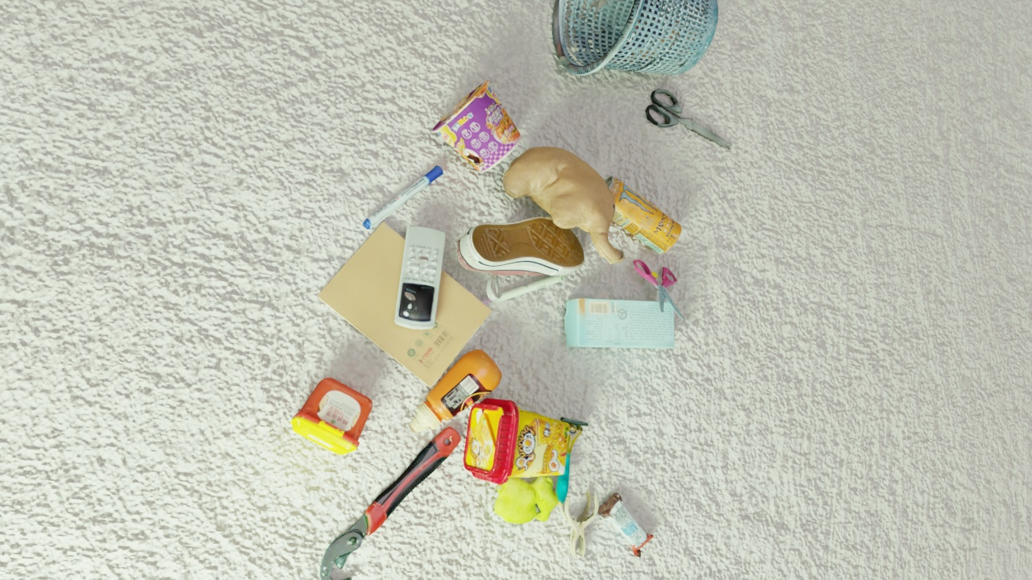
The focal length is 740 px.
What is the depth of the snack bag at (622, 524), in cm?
114.7
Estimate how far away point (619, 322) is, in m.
1.140
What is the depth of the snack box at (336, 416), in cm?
99.8
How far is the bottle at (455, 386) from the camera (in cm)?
106.4
